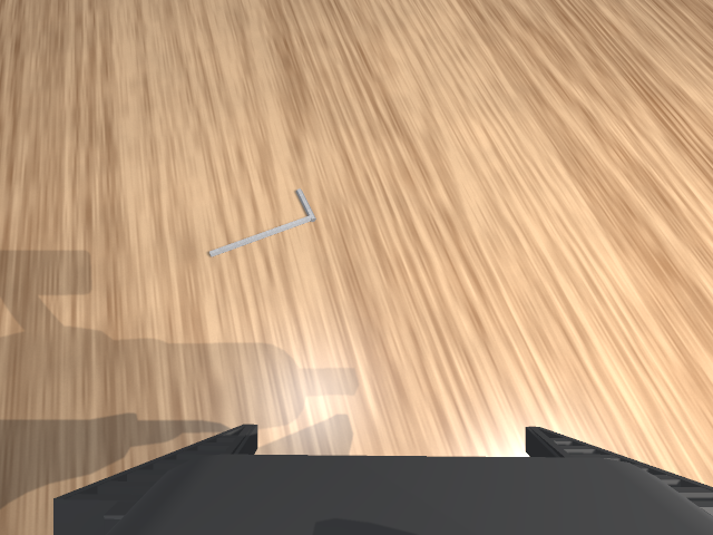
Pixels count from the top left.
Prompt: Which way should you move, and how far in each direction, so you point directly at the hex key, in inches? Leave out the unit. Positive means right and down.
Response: [-2.9, -3.4]

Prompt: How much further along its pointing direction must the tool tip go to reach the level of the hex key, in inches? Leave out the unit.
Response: 5.4

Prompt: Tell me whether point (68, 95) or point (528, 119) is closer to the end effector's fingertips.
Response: point (528, 119)

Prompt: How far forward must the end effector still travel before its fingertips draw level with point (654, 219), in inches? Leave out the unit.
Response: 6.6

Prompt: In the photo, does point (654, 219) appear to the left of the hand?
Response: no

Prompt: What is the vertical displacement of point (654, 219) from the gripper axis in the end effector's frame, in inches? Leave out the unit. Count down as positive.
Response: -3.8

